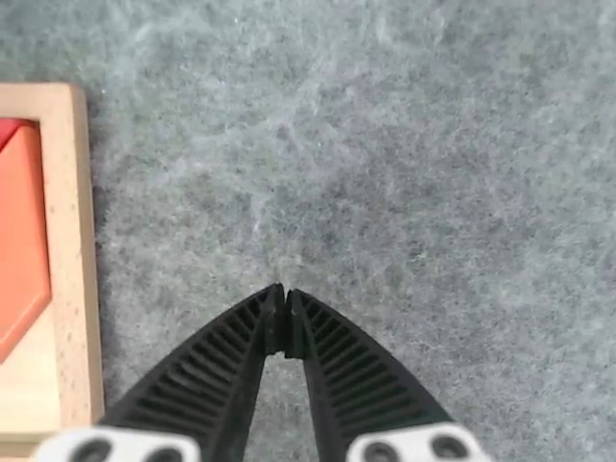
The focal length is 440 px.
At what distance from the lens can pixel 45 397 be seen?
5.55 inches

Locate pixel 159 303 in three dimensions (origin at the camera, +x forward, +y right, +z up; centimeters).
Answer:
(14.0, -4.6, -2.5)

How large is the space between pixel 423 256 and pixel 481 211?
2.3 cm

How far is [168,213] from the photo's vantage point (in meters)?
0.138

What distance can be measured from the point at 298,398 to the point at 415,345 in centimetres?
4.2

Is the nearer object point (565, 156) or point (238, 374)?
point (238, 374)

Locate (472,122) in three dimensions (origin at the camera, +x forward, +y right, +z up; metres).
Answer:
(0.138, 0.053, 0.032)

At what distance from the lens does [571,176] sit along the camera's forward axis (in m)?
0.139

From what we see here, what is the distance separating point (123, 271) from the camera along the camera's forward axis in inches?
5.47

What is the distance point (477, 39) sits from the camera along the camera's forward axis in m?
0.135

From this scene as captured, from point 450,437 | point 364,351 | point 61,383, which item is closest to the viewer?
point 450,437

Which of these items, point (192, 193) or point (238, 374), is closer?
point (238, 374)

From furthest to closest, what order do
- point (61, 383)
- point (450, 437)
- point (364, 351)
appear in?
1. point (61, 383)
2. point (364, 351)
3. point (450, 437)

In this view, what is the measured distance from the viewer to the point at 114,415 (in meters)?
0.082

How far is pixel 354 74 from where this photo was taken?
0.442 ft

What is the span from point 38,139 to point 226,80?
0.057 meters

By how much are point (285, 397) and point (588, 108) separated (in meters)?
0.133

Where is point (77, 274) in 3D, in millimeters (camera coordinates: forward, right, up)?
(129, -66, -15)

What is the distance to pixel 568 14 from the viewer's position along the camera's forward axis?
0.441 feet

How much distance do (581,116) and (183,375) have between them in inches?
5.43

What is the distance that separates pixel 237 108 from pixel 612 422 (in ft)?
0.532

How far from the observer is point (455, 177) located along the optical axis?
139 mm
